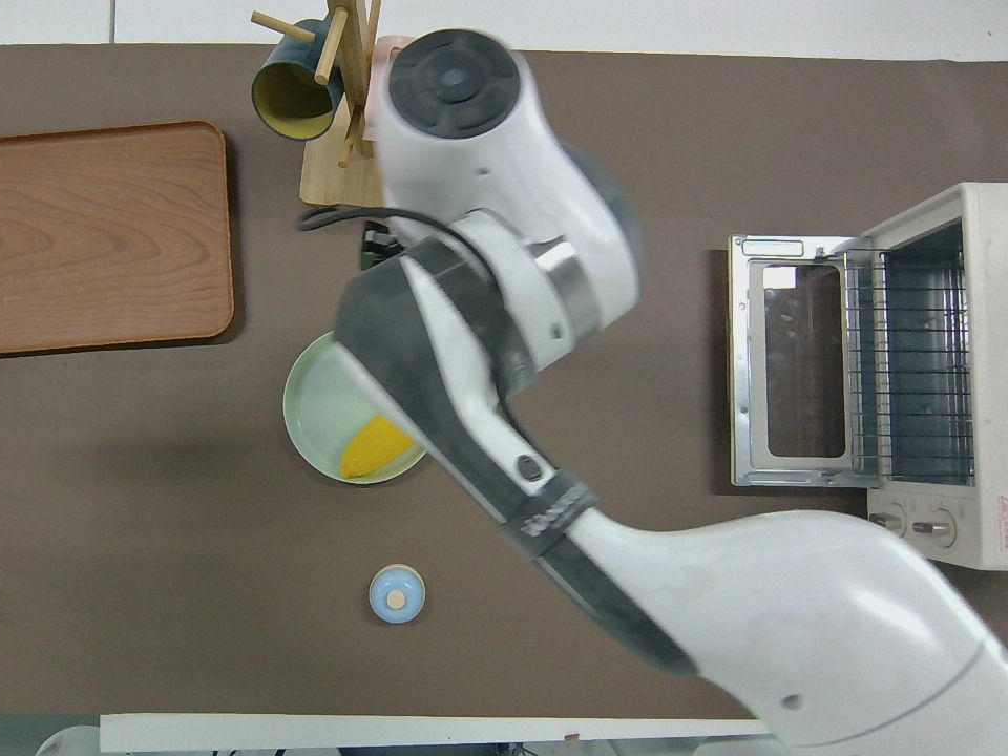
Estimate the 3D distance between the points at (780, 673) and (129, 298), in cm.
76.6
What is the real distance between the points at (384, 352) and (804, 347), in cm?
68.2
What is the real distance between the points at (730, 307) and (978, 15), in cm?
50.5
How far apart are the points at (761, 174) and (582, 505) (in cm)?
70.8
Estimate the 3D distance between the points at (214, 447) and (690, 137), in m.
0.691
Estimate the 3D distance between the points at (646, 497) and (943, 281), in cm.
42.3
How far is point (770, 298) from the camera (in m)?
0.846
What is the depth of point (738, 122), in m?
0.881
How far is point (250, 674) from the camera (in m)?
0.817
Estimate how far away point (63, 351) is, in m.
0.848
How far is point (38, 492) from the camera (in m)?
0.838
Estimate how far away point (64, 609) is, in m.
0.818
